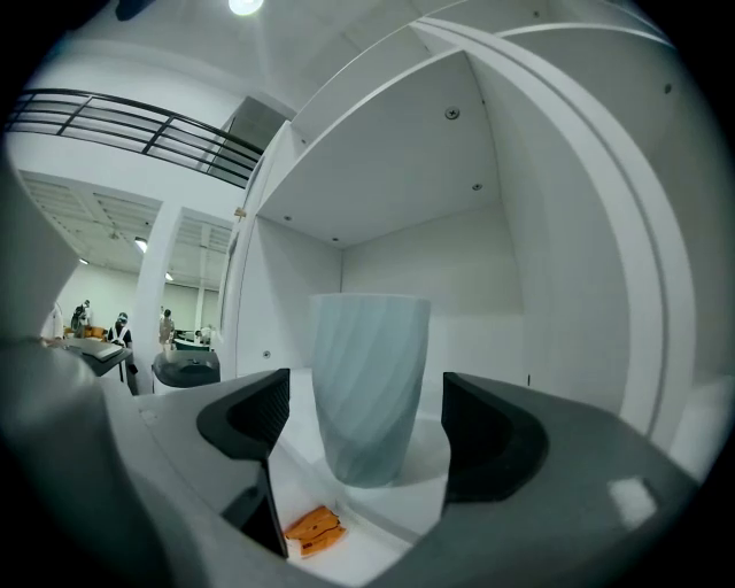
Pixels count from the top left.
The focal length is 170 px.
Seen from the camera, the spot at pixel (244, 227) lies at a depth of 11in.
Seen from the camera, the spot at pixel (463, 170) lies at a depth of 7in.
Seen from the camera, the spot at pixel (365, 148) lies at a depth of 7in.
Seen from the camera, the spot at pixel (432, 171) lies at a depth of 8in.
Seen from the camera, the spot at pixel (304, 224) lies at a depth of 13in.
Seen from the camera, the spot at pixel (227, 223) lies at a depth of 58in.
